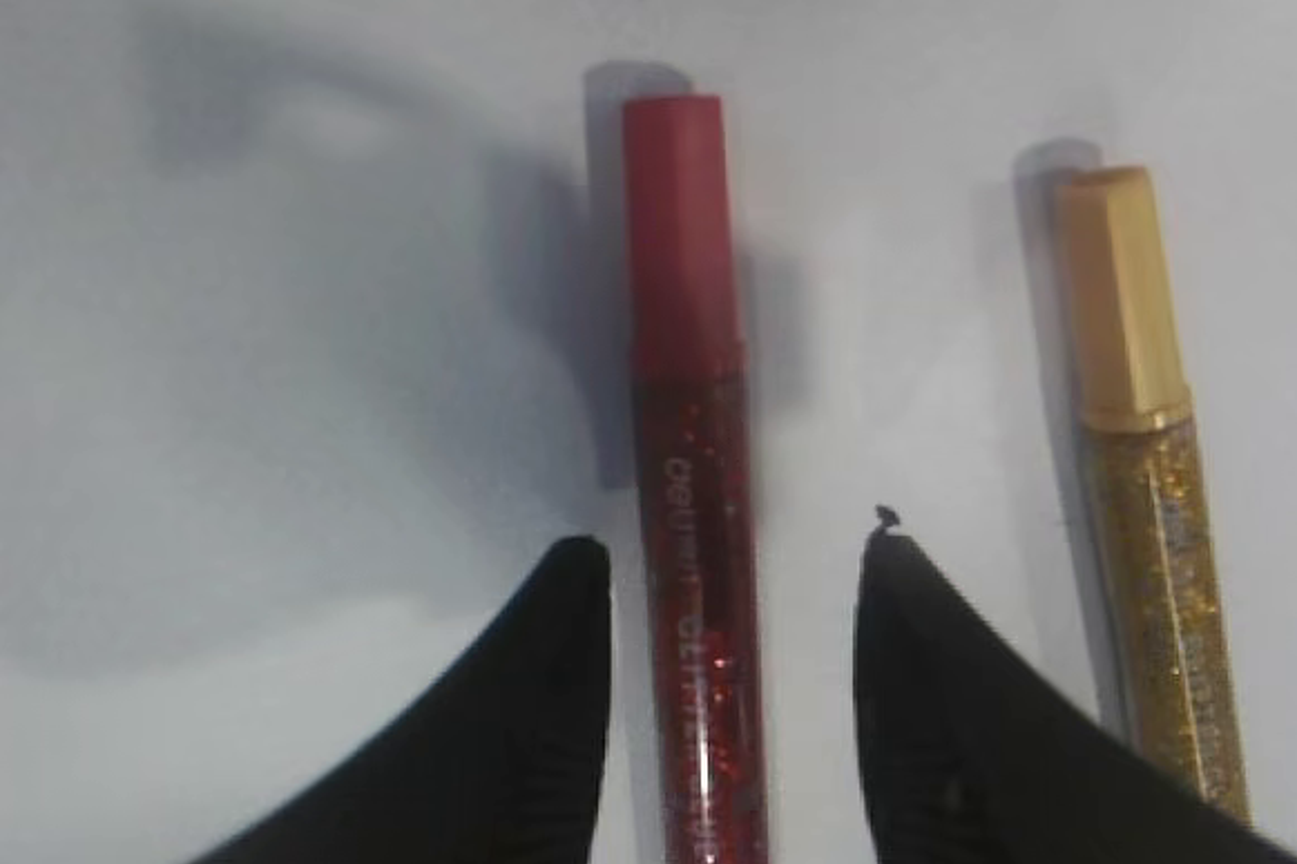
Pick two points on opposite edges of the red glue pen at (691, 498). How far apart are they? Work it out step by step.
True span ≈ 1.3 cm
Opposite edges: (642, 501), (749, 496)
Apparent span = √((749 - 642)² + (501 - 496)²) = 107 px
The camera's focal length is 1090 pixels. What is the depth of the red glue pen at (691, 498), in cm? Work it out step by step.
Distance from the camera = focal length × true span / apparent span = 1090 × 1.3 / 107 = 13.2 cm
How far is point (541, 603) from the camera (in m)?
0.101
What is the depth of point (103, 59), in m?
0.117
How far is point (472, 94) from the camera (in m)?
0.126
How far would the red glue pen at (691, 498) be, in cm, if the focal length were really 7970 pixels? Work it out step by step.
Distance from the camera = focal length × true span / apparent span = 7970 × 1.3 / 107 = 96.8 cm
